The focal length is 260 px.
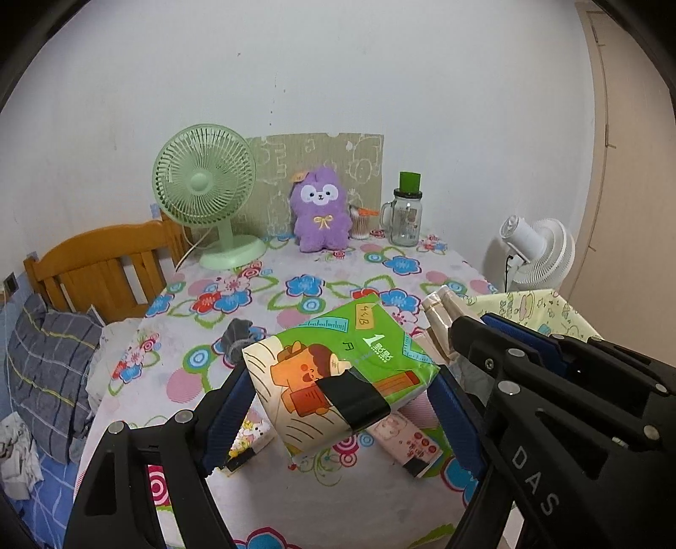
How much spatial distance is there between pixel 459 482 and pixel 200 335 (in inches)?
15.84

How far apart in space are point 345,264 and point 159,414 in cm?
45.2

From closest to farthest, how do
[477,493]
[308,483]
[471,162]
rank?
[477,493], [308,483], [471,162]

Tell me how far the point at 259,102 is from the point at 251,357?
0.68 meters

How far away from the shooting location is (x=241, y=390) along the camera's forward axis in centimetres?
9.4

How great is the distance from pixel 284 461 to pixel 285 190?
0.64m

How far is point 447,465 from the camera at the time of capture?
20.5 centimetres

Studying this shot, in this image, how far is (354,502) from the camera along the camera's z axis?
181 mm

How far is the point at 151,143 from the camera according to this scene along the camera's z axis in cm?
48.9

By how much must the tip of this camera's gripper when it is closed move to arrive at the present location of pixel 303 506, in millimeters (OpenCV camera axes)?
(-33, 157, 47)

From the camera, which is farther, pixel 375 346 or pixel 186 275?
pixel 186 275

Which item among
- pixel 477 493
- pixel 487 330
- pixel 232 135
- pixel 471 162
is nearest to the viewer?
pixel 477 493

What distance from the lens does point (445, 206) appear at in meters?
0.75

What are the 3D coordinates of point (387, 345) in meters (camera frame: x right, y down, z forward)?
(0.021, 0.023, 0.113)

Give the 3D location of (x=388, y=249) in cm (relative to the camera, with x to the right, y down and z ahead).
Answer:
(11.8, -11.1, 62.7)

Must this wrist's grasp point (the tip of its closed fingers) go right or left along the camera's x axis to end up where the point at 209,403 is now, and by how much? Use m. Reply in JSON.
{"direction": "left", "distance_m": 0.047}

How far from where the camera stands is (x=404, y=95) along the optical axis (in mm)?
547

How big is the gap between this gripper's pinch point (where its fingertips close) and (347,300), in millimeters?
318

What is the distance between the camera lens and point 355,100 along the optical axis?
54.6 centimetres

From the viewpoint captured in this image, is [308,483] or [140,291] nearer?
[308,483]

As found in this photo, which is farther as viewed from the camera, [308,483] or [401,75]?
[401,75]

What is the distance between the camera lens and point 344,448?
0.758ft

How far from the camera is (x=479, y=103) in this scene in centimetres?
56.3

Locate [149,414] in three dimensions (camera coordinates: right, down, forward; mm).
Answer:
(-242, 152, 236)

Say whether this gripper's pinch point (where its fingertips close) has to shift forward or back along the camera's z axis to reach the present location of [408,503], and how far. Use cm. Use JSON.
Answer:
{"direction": "forward", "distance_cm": 4.6}

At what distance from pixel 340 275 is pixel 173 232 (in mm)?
495

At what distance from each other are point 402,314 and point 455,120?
2.085 feet
